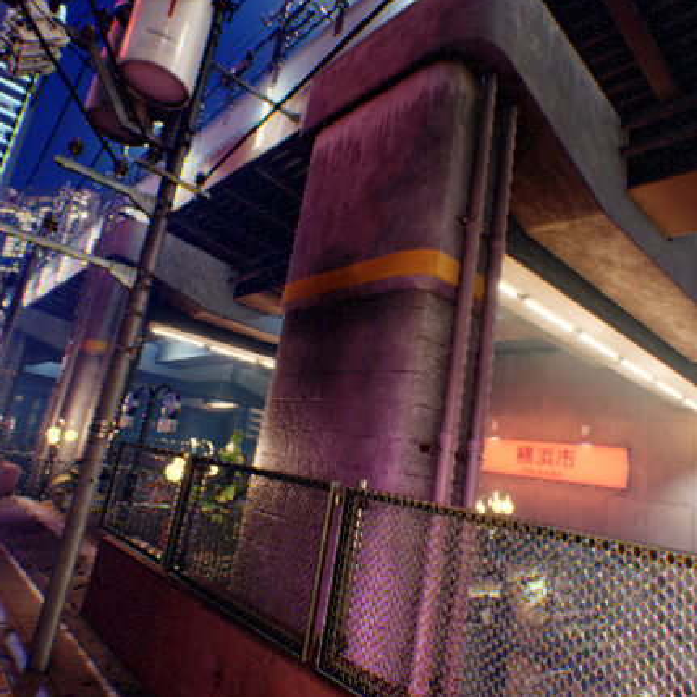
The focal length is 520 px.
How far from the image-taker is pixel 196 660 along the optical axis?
4560 mm

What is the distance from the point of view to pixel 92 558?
8924 millimetres

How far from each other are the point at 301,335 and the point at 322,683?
196 inches

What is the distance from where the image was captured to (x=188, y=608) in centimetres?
489

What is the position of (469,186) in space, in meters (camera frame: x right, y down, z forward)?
(1.56, -2.08, 6.58)

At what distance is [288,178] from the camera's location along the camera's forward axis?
1391 centimetres

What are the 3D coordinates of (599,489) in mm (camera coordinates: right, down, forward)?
(10004, 5570, 20373)

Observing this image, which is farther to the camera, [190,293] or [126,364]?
[190,293]

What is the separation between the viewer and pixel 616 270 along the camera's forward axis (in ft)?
33.3

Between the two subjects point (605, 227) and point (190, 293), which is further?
point (190, 293)

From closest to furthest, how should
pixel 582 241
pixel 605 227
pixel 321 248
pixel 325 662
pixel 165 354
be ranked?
pixel 325 662
pixel 321 248
pixel 605 227
pixel 582 241
pixel 165 354

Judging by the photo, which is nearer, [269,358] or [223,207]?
[223,207]

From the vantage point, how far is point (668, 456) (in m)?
18.8

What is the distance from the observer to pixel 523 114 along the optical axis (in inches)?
285

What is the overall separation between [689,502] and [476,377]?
16432 millimetres

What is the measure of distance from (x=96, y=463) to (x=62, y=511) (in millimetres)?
9542

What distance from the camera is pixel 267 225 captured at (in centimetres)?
1657

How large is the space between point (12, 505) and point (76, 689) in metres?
10.3

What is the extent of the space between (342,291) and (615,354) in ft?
31.2

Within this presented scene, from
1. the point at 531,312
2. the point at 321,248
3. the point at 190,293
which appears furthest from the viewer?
the point at 190,293

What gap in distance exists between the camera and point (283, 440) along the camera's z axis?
7369 mm

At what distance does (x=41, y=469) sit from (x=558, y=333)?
1548 centimetres

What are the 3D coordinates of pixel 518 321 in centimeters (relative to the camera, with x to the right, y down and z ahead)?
(467, -77, 1405)
